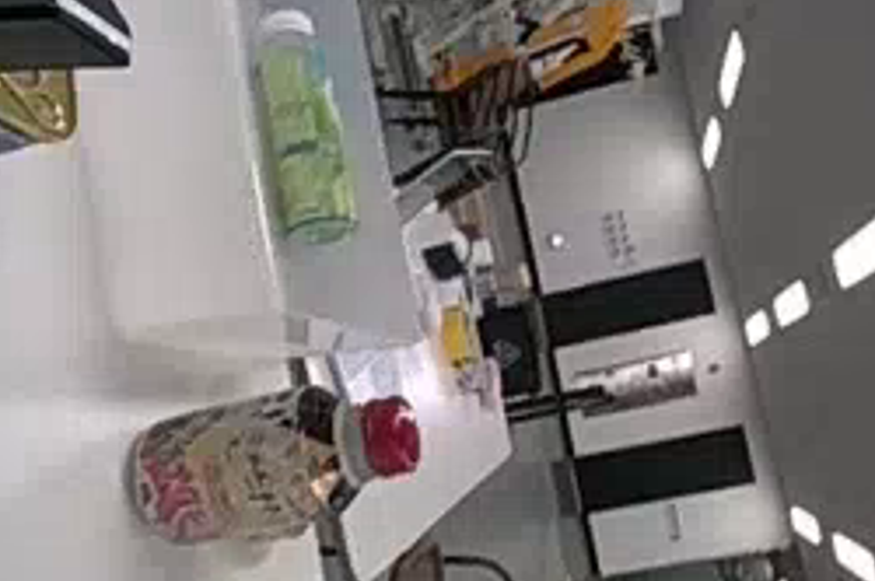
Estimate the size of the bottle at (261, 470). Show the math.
Real size ~ 13.5 cm
Edge pixels: (134, 499), (417, 435)
Size in pixels = sqrt((417 - 134)**2 + (499 - 435)**2) = 290 px
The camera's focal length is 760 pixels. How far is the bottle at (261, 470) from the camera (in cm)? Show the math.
Distance from the camera = focal length * real size / size in pixels = 760 * 13.5 / 290 = 35.4 cm
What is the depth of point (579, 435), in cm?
852.4
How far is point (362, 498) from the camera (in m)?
0.917
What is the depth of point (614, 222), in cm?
827.0
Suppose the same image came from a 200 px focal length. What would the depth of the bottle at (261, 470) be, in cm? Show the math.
Distance from the camera = focal length * real size / size in pixels = 200 * 13.5 / 290 = 9.3 cm
